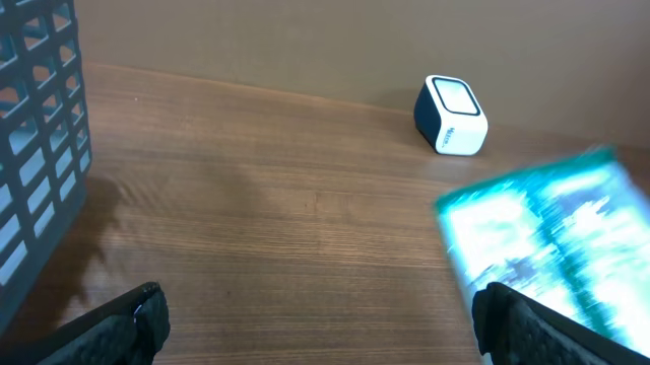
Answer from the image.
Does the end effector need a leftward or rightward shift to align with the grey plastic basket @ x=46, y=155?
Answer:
Going by the photo, left.
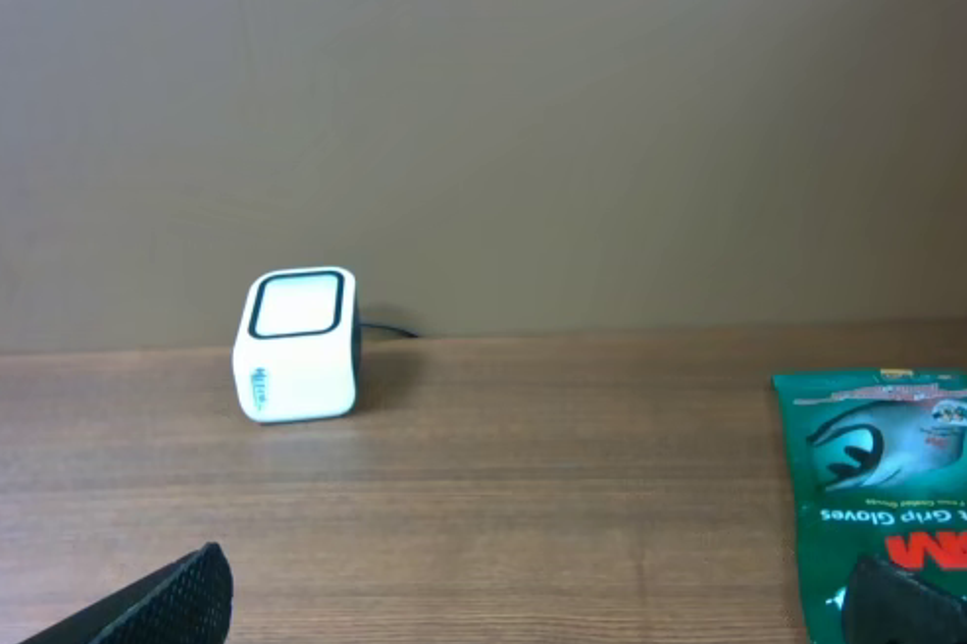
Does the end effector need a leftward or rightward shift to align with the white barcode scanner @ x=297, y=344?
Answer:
Going by the photo, left.
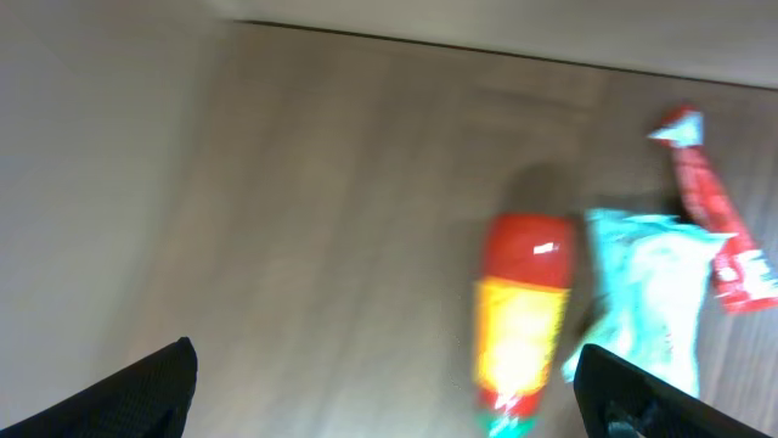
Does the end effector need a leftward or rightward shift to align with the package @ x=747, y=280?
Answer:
Going by the photo, right.
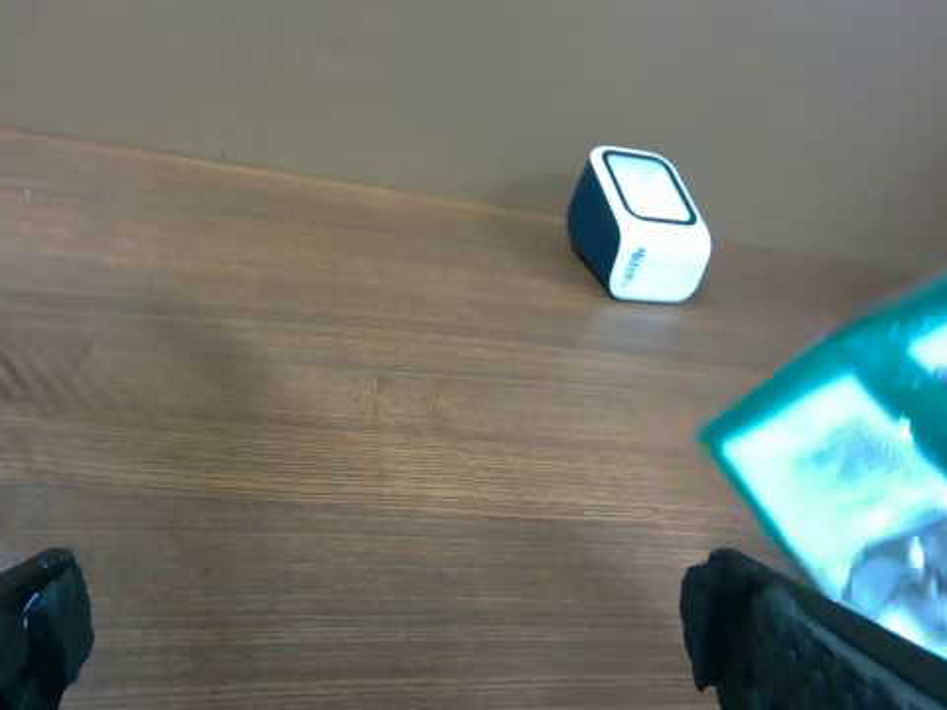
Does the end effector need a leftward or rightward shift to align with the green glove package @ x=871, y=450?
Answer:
Going by the photo, right.
